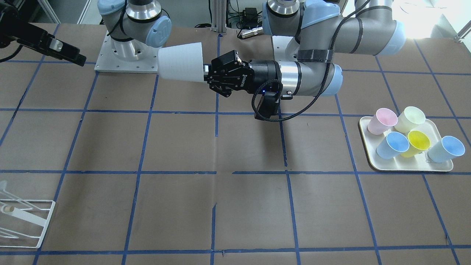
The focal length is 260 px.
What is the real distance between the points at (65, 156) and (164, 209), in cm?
39.2
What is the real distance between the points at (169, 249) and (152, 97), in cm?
55.4
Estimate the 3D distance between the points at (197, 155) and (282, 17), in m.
0.57
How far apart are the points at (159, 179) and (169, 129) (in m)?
0.19
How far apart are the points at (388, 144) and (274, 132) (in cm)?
38.3
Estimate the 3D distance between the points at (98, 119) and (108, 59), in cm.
28.6
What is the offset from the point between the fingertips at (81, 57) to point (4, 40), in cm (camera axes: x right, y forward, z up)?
-10.0, -5.1, 1.3
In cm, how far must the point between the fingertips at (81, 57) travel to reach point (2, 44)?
11.5
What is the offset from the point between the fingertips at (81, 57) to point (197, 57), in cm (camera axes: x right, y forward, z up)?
21.9, -0.6, -0.2
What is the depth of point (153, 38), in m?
0.88
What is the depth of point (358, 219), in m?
0.80
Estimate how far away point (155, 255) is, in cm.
72.0
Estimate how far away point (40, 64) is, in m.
1.04
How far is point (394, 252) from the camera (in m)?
0.75
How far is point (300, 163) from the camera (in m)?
0.88
